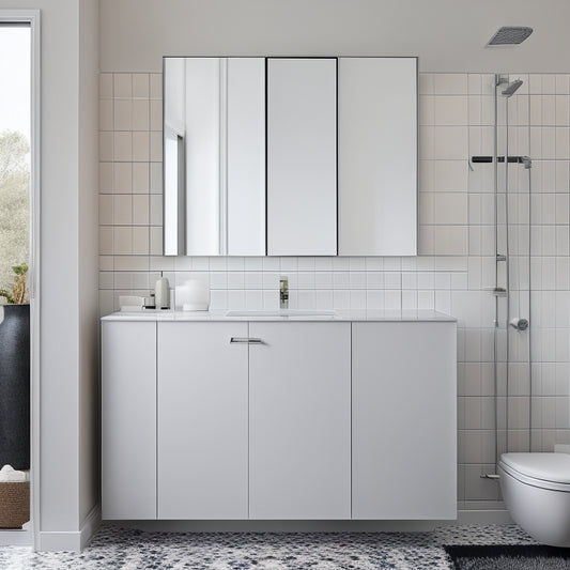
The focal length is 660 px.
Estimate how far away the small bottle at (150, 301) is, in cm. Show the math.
Endpoints: (150, 292), (150, 309)
True size ≈ 7.8 cm
Size in pixels = 309 - 292 = 17 px
Depth = focal length * true size / size in pixels = 660 * 7.8 / 17 = 302.8 cm
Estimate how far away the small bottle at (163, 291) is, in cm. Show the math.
Endpoints: (161, 276), (162, 309)
True size ≈ 14.6 cm
Size in pixels = sqrt((162 - 161)^2 + (309 - 276)^2) = 33 px
Depth = focal length * true size / size in pixels = 660 * 14.6 / 33 = 292.0 cm
